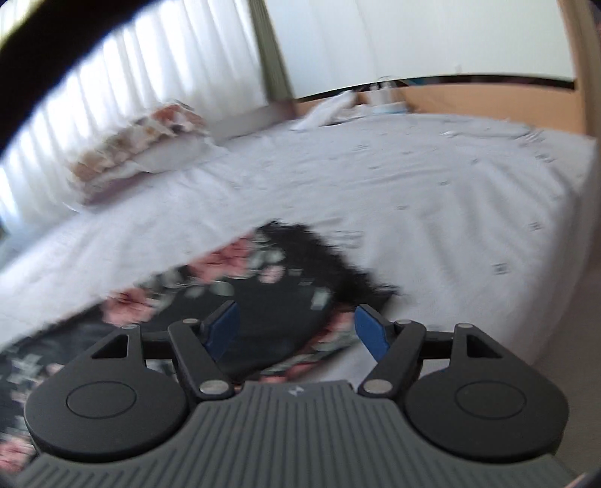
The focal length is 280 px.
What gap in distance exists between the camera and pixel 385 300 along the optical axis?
0.20m

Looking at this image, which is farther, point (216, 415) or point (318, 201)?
point (318, 201)

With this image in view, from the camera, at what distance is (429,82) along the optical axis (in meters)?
0.78

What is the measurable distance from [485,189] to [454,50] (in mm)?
678

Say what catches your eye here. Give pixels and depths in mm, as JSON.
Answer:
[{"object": "black fringe", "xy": [331, 259], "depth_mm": 268}]

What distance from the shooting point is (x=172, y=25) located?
4.270ft

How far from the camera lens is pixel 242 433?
0.04m

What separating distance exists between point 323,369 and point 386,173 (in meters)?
0.34

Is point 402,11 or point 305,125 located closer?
point 402,11

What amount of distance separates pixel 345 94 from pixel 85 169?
1.25m

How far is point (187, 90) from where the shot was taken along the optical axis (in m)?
1.52

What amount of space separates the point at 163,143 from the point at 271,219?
1034 millimetres

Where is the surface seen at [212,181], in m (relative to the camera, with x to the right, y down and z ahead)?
(-0.237, -0.155, 0.757)

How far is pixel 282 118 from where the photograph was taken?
1834mm

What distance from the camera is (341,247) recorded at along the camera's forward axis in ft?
0.93

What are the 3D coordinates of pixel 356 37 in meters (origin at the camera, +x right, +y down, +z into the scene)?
(0.253, -0.846, 0.953)

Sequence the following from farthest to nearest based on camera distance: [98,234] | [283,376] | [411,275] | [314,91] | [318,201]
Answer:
[314,91] > [98,234] > [318,201] > [411,275] > [283,376]

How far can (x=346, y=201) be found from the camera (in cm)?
38.0
